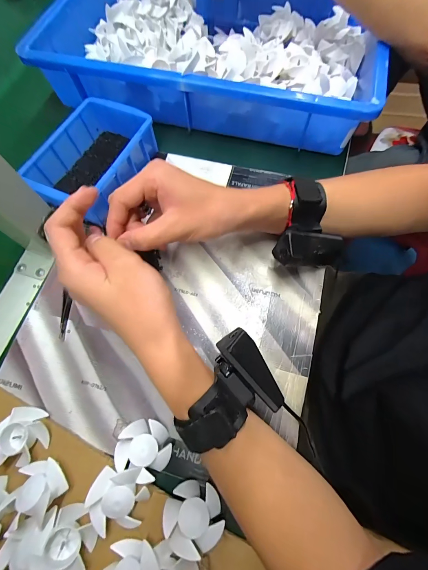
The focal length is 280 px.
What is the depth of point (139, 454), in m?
0.229
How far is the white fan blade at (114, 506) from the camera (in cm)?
21.5
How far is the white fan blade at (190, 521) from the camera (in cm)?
21.4
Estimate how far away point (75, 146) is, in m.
0.305
